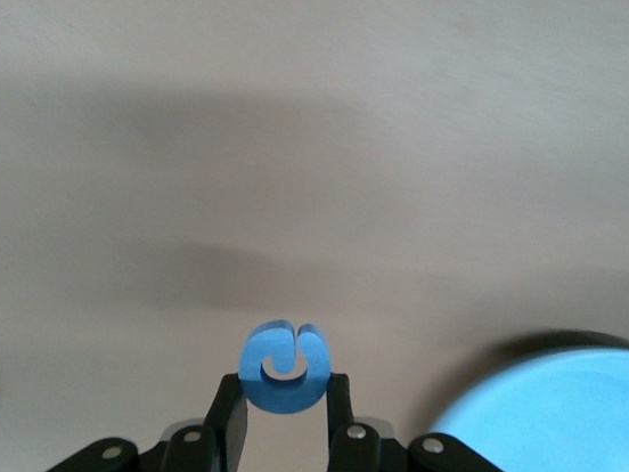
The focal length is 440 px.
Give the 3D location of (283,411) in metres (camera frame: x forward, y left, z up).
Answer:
(0.150, 0.011, -0.060)

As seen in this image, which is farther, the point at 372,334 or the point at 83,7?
the point at 372,334

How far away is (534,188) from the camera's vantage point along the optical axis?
0.24 m

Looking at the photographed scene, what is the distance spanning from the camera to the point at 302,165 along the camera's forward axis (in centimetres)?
23.9

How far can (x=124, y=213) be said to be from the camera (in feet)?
0.82

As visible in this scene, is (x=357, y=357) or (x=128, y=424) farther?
(x=128, y=424)

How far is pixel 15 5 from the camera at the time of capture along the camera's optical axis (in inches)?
8.66

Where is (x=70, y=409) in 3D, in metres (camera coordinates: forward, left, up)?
(0.291, 0.163, -0.116)

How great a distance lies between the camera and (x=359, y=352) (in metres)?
0.27

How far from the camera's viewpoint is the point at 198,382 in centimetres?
28.2

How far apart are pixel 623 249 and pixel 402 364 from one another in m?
0.14

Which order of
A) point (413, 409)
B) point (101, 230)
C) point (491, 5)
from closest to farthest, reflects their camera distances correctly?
point (491, 5)
point (101, 230)
point (413, 409)

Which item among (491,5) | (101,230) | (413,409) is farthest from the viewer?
(413,409)

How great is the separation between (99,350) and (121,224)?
87mm

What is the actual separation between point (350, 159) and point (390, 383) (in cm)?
14.3

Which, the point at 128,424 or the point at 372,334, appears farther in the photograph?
the point at 128,424

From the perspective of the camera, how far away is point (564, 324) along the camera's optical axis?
0.26 m

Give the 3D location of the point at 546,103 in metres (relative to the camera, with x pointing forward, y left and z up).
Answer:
(0.226, -0.120, 0.068)

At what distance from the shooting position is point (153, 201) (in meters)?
0.25

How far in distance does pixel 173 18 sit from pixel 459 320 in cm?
22.8

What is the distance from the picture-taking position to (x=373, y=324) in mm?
266

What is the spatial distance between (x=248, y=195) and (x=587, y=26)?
0.626 ft

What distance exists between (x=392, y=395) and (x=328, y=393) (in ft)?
0.51
